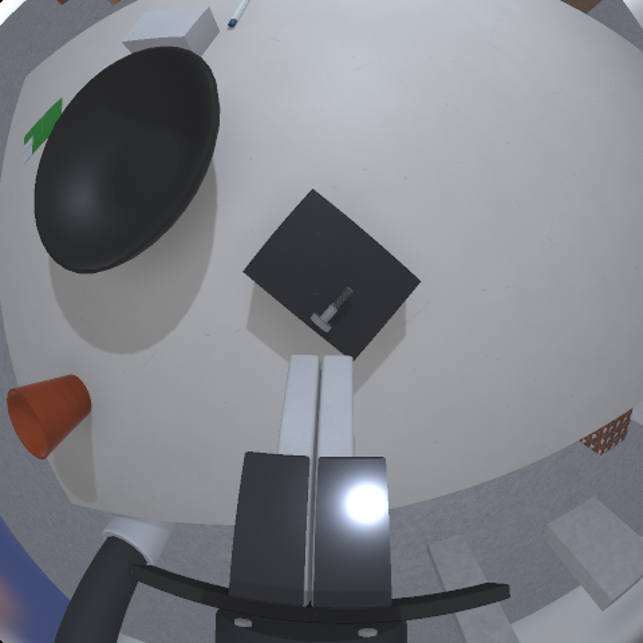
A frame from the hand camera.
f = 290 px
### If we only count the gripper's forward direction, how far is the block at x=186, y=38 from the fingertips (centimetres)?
Roughly 20.6 centimetres

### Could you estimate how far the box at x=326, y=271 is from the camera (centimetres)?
Roughly 18.8 centimetres

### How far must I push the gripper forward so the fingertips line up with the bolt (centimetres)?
Roughly 5.1 centimetres

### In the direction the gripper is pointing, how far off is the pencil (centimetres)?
Roughly 26.9 centimetres

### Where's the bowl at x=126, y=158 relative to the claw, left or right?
Left

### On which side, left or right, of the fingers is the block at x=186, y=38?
Left

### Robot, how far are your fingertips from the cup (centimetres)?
Roughly 26.4 centimetres

